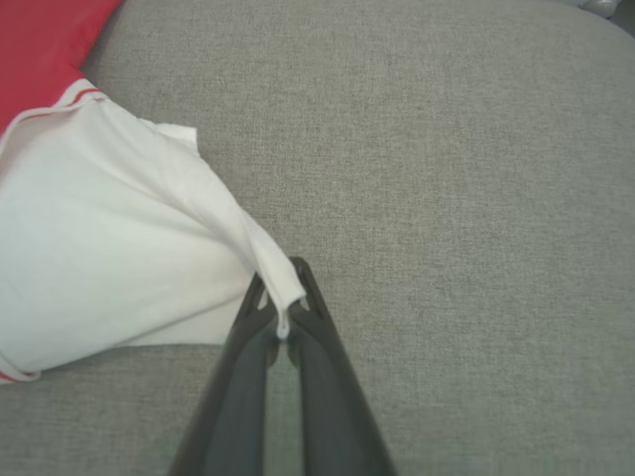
Where along the depth axis is the spot at (1, 400), counting from the camera? A rough figure will do.
Approximately 121 millimeters.
Depth-wise, the spot at (428, 351) or the spot at (575, 259): which comes first?
The spot at (428, 351).
Looking at this photo, is the spot at (518, 427) or the spot at (527, 68) farther from where the picture was taken?
The spot at (527, 68).
Would you say the spot at (150, 185) or the spot at (261, 194) is farther from the camera?
The spot at (261, 194).
